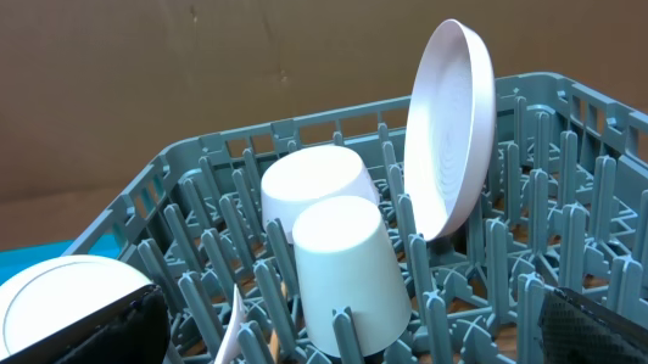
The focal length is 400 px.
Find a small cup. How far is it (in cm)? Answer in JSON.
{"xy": [346, 256], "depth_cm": 22.7}
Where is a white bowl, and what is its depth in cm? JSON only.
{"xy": [451, 119], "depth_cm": 35.4}
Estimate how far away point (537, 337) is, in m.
0.220
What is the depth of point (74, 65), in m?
0.597
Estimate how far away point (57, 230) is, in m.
0.577
